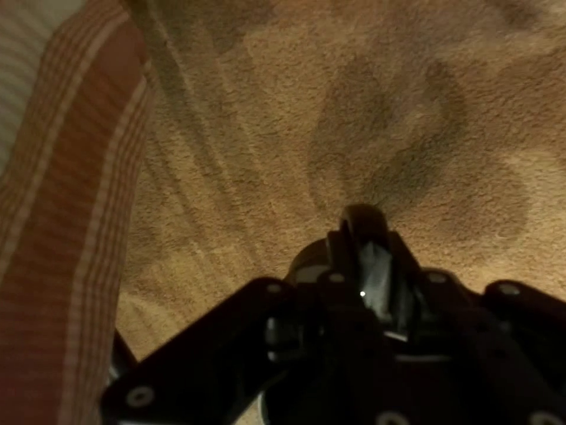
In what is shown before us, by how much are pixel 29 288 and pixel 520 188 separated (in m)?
0.259

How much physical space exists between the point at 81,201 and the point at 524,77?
0.750ft

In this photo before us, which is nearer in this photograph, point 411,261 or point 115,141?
point 411,261

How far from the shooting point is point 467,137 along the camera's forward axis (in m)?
0.254

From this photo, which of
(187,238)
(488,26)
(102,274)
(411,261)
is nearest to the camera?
(411,261)

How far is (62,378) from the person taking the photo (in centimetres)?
13.1

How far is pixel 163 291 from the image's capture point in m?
0.351

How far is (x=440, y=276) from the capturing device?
0.423 ft

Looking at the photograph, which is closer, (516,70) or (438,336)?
(438,336)

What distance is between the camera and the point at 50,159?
0.147 m

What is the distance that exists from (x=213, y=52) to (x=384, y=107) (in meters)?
0.106

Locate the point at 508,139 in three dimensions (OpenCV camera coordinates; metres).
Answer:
(0.130, -0.042, 0.250)

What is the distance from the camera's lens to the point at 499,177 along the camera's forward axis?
0.856 ft

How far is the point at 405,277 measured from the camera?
131 millimetres

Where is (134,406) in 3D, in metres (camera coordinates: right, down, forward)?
(-0.027, 0.036, 0.080)

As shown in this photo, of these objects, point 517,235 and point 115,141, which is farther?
point 517,235

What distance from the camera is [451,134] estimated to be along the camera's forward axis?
0.835 ft

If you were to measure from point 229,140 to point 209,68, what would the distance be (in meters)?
0.046

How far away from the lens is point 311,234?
0.990 ft

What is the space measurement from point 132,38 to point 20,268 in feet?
0.335

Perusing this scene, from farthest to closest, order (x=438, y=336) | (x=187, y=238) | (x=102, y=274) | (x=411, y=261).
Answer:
(x=187, y=238), (x=102, y=274), (x=411, y=261), (x=438, y=336)

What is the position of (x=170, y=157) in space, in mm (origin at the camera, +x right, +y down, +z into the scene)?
(-77, -38, 296)

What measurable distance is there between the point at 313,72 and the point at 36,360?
0.653 feet
